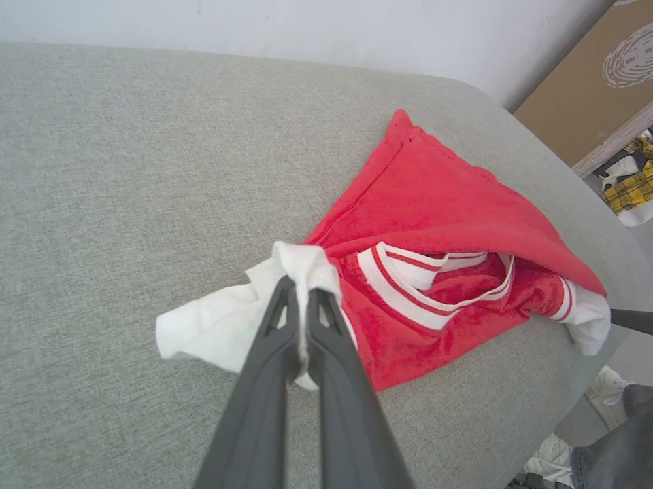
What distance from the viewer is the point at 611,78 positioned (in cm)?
87.8

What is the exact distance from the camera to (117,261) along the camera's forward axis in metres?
0.183

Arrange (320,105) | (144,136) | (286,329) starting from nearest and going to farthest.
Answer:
1. (286,329)
2. (144,136)
3. (320,105)

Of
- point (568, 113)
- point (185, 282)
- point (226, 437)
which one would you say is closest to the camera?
point (226, 437)

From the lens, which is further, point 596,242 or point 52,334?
point 596,242

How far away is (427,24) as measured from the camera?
0.675 meters

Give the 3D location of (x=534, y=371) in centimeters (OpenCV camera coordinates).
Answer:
(17.5, 10.7, 28.8)

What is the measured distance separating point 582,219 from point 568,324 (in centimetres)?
20.9

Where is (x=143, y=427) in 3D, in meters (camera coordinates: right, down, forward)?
(-0.085, 0.085, 0.153)

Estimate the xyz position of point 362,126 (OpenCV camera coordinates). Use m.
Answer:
(0.039, -0.128, 0.363)

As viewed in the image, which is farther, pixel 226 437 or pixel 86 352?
pixel 86 352

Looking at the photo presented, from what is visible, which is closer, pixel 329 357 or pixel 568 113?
pixel 329 357

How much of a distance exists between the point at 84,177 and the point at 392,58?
0.685 m

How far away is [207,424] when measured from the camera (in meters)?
0.165

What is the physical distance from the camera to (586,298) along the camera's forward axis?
12.20 inches

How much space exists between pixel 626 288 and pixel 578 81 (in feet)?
2.646

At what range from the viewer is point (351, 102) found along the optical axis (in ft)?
1.277

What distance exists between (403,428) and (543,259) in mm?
172

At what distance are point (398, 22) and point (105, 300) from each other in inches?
27.71

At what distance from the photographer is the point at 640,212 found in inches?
52.54

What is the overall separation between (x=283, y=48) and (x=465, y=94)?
0.330 metres

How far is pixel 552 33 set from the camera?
2.969 feet

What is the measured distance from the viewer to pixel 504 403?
0.849 ft
